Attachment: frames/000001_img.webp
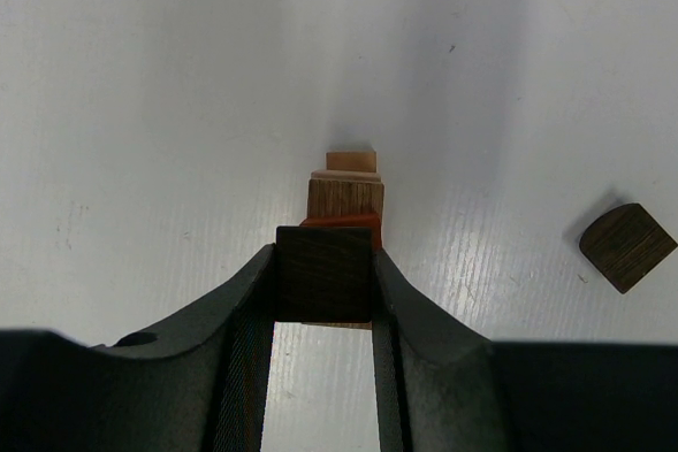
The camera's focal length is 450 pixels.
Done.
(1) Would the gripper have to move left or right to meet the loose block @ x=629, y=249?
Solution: right
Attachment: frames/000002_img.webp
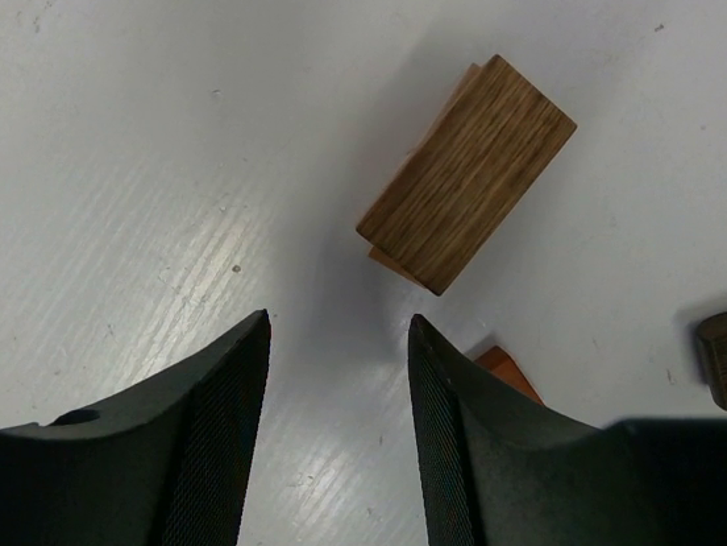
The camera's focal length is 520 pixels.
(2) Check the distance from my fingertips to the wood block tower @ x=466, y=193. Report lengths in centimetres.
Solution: 5.2cm
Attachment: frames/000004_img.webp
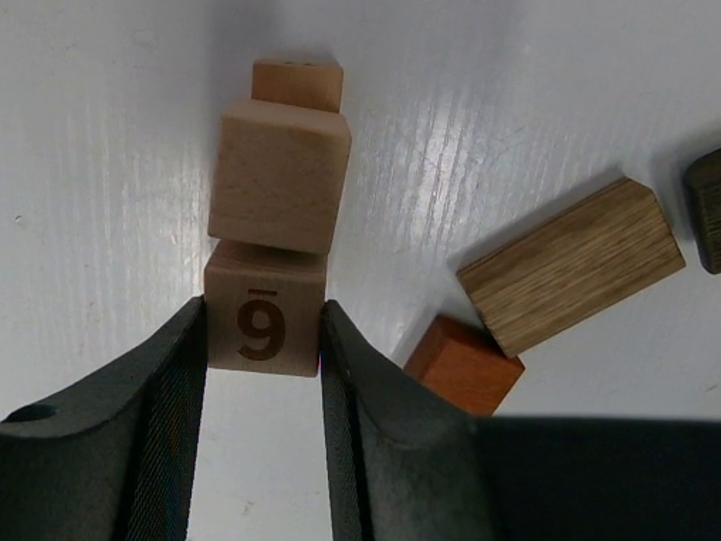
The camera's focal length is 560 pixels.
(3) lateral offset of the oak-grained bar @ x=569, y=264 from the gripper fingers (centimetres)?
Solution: right: 9.0cm
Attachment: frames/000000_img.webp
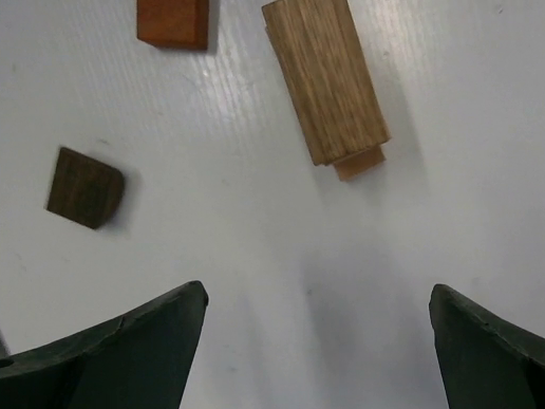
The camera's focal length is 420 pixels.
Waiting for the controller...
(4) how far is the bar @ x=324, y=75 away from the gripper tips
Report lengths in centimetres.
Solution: 7.8cm
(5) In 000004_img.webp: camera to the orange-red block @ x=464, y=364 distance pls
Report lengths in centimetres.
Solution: 17.9cm
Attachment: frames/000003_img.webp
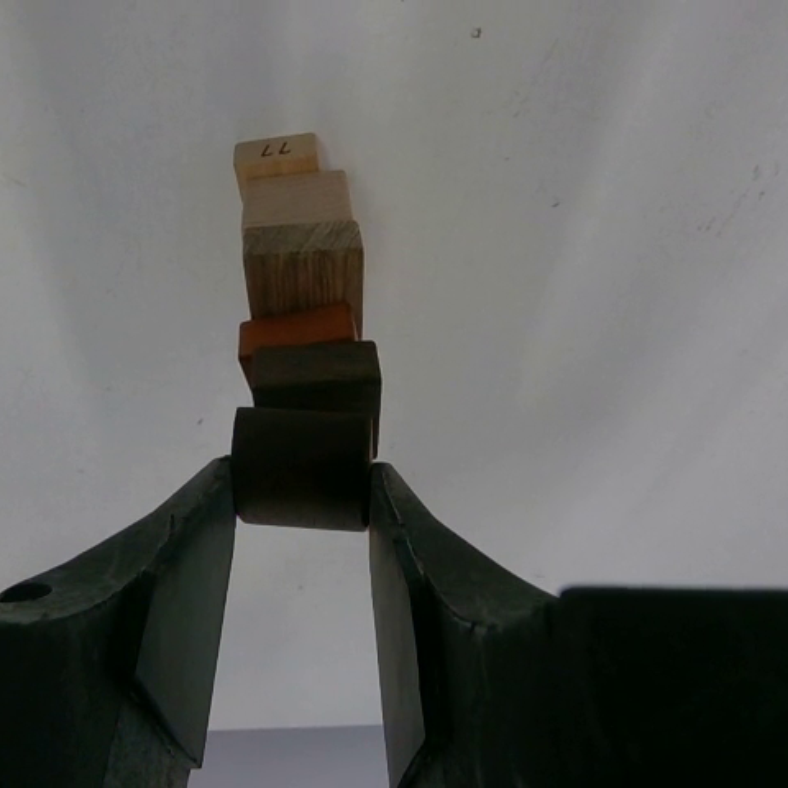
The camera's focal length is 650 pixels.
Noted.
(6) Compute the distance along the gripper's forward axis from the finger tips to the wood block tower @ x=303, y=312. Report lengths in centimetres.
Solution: 4.0cm
